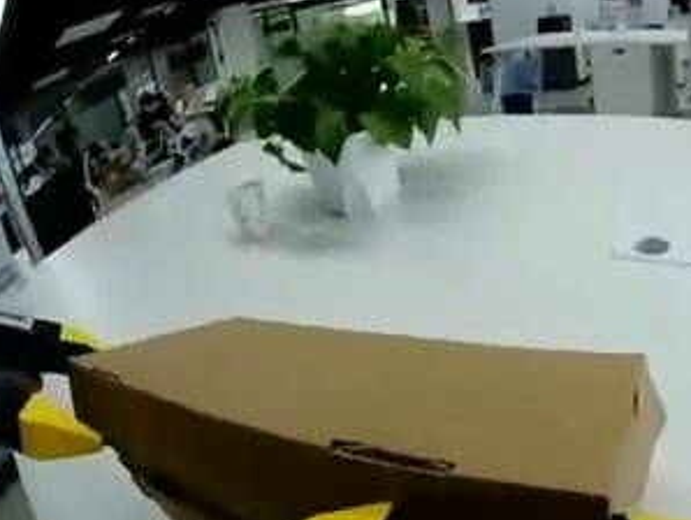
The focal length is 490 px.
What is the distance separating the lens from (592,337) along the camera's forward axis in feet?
1.183

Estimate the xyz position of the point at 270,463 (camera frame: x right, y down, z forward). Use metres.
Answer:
(-0.028, 0.065, 0.151)

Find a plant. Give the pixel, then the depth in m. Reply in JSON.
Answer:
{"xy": [344, 98], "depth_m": 0.642}

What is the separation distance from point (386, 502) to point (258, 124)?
2.093 feet

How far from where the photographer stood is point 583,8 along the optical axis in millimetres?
4320

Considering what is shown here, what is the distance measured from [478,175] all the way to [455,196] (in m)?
0.087

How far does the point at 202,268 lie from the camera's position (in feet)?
2.541

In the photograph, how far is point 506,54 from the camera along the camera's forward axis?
385.1 centimetres

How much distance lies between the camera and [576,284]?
433 millimetres

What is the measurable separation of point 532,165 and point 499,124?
0.352 meters

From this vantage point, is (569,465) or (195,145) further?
(195,145)

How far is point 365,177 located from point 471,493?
66.3 cm

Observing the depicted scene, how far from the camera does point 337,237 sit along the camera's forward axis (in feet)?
2.318

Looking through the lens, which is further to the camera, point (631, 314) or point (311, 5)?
point (311, 5)

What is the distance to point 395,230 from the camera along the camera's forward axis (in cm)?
66.9

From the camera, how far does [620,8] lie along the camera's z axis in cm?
404.2

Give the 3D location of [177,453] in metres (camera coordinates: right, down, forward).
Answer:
(-0.077, 0.079, 0.192)

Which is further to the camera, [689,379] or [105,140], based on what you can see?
[105,140]

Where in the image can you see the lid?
[379, 405]
